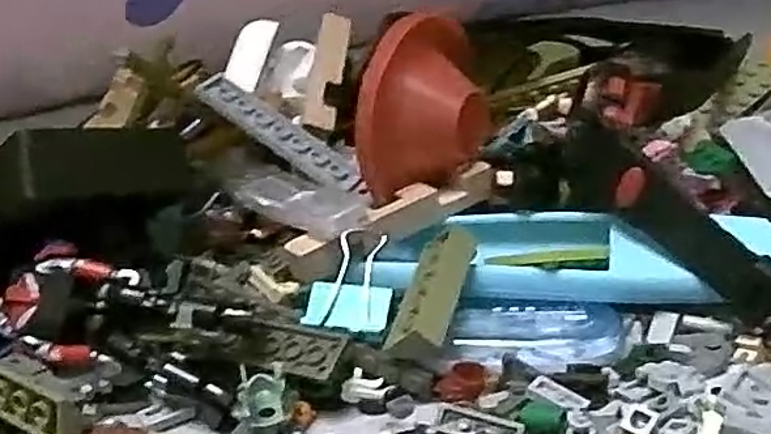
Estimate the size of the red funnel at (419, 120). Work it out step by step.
Actual size ≈ 5.8 cm
Edge pixels: (391, 22), (438, 186)
Size in pixels = √((438 - 391)² + (186 - 22)²) = 171 px
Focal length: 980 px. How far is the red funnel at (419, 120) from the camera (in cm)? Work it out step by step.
Depth = focal length × actual size / size in pixels = 980 × 5.8 / 171 = 33.2 cm
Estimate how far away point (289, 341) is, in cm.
29.2
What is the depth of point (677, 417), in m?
0.260
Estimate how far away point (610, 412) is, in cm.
25.9
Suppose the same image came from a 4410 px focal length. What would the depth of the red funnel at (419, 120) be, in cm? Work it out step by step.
Depth = focal length × actual size / size in pixels = 4410 × 5.8 / 171 = 149.6 cm
